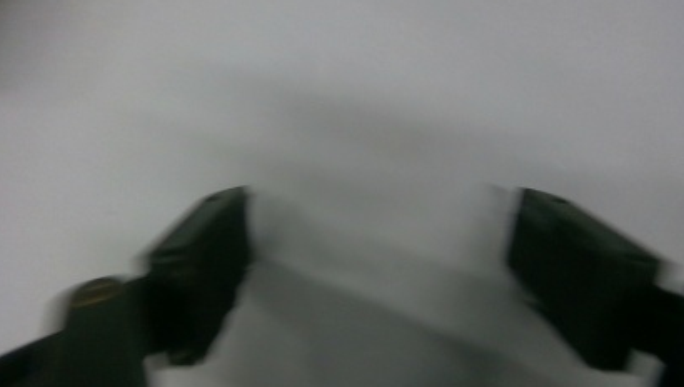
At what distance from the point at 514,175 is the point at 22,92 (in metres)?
0.184

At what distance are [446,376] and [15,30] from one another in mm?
204

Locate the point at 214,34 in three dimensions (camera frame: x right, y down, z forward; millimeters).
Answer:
(-49, -61, 139)

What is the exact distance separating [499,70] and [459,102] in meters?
0.018

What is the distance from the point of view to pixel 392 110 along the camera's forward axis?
0.129 meters

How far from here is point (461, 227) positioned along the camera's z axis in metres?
0.119

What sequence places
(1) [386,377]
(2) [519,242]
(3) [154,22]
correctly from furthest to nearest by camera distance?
(3) [154,22], (1) [386,377], (2) [519,242]

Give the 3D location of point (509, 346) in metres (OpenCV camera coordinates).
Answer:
(0.052, 0.047, 0.112)

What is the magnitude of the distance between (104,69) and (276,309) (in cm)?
11.2

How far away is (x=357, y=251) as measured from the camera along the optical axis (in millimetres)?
120

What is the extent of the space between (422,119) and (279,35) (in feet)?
0.207

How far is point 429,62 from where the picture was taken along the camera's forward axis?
13.0 cm

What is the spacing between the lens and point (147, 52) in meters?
0.139

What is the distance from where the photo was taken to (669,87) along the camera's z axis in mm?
124

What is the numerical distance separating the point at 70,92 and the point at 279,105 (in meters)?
0.081

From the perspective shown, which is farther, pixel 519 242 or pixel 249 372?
pixel 249 372

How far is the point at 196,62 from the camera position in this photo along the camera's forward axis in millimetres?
137

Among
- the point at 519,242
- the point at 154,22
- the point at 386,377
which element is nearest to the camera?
the point at 519,242

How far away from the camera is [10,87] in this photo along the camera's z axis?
138 mm

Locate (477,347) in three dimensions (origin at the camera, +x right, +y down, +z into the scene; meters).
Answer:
(0.042, 0.048, 0.112)

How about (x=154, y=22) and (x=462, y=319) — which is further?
(x=154, y=22)

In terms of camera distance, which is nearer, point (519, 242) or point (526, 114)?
point (519, 242)

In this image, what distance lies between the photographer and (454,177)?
0.123 metres
